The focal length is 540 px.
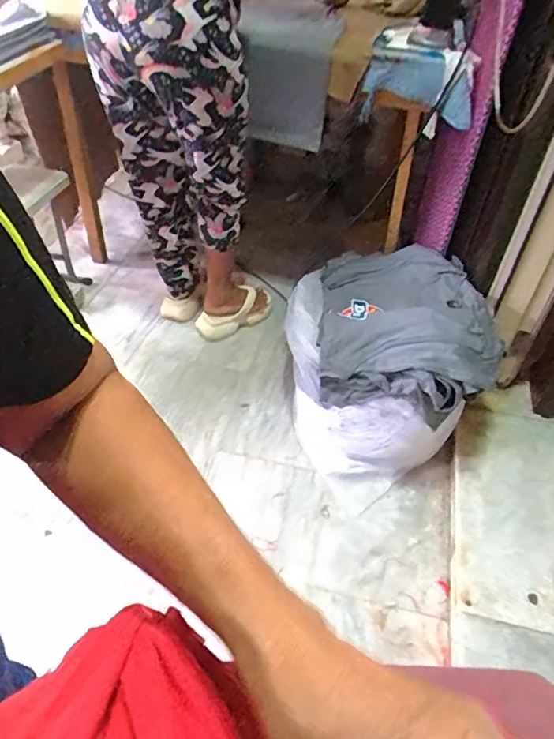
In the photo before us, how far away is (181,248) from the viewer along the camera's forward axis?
160.5 centimetres

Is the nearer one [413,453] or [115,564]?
[115,564]

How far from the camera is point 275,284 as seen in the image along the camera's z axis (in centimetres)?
190.4

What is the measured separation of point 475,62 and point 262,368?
3.043 ft

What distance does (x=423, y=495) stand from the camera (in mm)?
1387

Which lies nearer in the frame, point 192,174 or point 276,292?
point 192,174

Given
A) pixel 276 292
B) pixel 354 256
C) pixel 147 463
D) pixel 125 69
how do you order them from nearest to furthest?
pixel 147 463 → pixel 125 69 → pixel 354 256 → pixel 276 292

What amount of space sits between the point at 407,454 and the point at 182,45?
1.077 m

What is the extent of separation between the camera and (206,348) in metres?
1.686

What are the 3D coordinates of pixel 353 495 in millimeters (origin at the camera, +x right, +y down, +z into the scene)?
(192, 318, 1373)

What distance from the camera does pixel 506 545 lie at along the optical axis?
1.204 metres

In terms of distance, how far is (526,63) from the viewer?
41.70 inches

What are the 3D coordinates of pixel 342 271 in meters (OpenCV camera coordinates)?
(0.195, -0.291, 1.614)

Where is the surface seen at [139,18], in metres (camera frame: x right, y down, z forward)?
(-0.267, -0.680, 1.055)

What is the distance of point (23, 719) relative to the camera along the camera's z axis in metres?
0.257

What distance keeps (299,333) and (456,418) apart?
538 mm

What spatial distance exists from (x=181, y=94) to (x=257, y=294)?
0.720 metres

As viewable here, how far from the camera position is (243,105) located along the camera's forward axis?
1305mm

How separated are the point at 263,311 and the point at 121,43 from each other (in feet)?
2.830

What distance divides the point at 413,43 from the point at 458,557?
3.870ft

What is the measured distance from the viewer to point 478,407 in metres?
1.498

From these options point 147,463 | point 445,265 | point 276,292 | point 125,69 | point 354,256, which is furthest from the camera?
point 276,292
